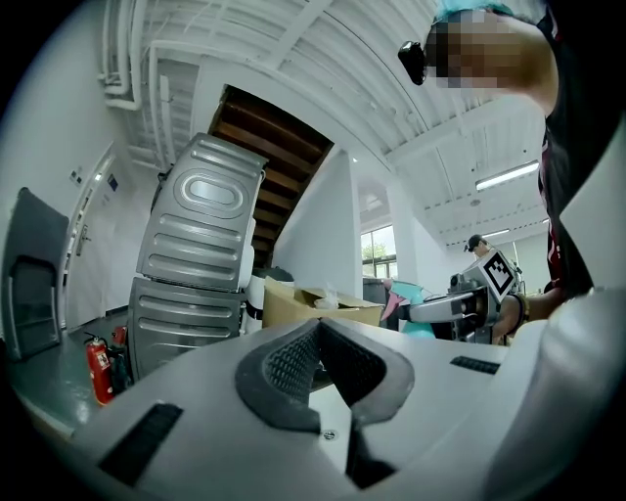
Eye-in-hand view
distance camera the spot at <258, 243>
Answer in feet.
~7.6 ft.
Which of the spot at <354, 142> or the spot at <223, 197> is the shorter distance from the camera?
The spot at <223, 197>.
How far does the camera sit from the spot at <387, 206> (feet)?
~10.7 ft.
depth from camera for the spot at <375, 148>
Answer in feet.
~4.9 ft.
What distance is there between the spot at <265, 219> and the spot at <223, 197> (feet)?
~4.3 ft.
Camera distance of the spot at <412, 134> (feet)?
~4.4 ft.
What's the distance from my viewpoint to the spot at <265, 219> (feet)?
~6.5 ft.
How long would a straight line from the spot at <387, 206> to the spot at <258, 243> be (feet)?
~9.7 ft.
